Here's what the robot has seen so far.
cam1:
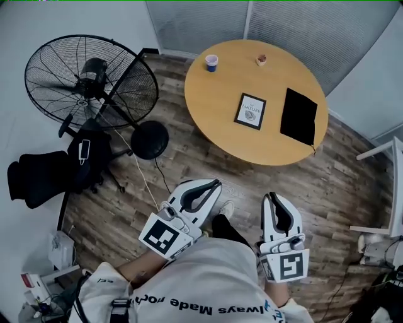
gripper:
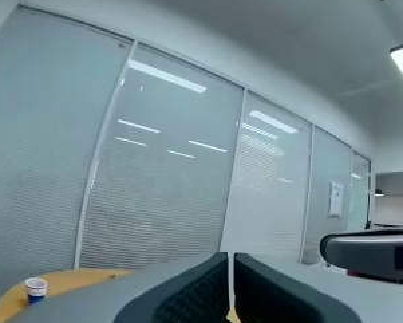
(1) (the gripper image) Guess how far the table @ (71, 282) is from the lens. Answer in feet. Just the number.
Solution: 3
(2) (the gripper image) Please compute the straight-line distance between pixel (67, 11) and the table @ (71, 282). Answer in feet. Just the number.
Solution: 6
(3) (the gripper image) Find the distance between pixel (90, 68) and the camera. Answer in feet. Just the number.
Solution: 5
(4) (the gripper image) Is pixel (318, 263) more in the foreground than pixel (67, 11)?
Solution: no
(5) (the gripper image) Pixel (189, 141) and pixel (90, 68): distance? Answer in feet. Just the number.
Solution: 3
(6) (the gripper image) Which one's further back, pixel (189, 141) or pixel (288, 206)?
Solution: pixel (288, 206)
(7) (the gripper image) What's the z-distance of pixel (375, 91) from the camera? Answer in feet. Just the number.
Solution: 9
